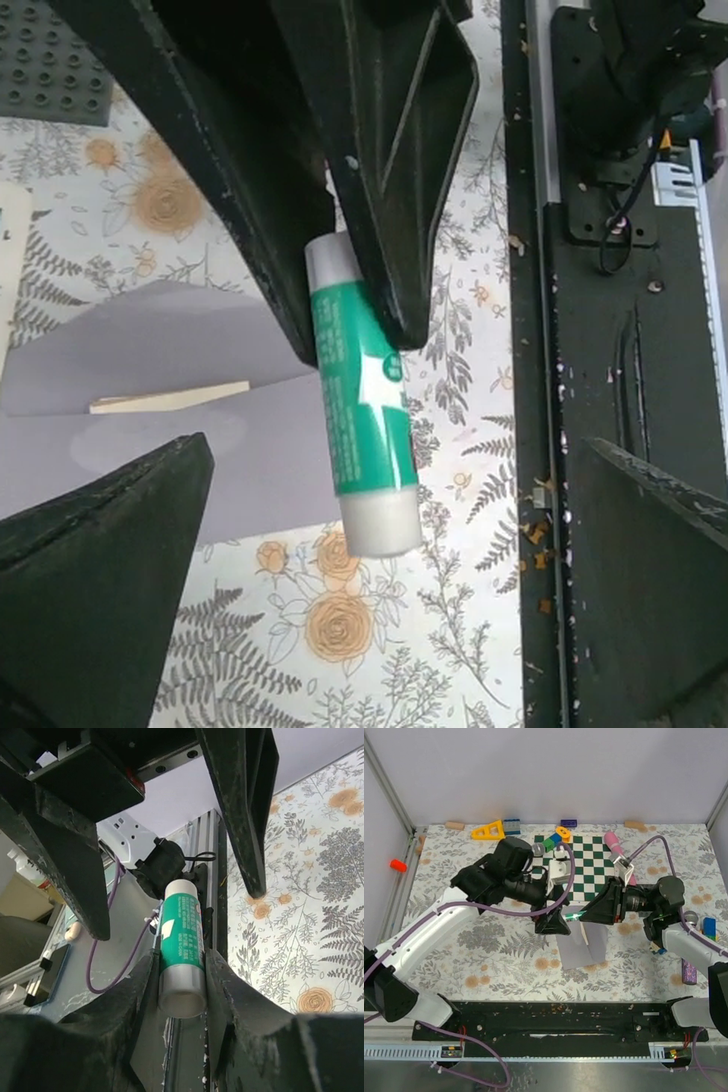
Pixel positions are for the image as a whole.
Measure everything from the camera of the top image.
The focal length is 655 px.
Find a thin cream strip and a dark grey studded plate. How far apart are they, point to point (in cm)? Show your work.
Thin cream strip: at (168, 398), depth: about 40.0 cm
Dark grey studded plate: at (2, 61), depth: about 42.6 cm
Difference in the image plane: about 25.2 cm
Depth difference = 42.6 - 40.0 = 2.6 cm
Distance = sqrt(difference in the image plane^2 + depth difference^2) = sqrt(25.2^2 + 2.6^2) = 25.3 cm
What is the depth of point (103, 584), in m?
0.097
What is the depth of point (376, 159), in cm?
13.9
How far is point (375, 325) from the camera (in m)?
0.148
